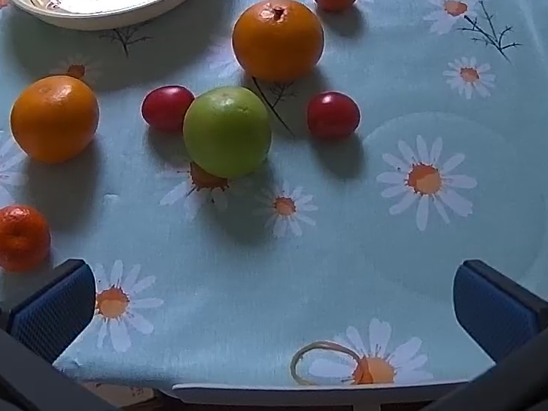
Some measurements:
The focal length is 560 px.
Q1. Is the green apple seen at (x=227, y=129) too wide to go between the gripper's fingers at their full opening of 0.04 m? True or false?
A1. true

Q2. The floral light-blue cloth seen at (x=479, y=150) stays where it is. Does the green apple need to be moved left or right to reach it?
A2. right

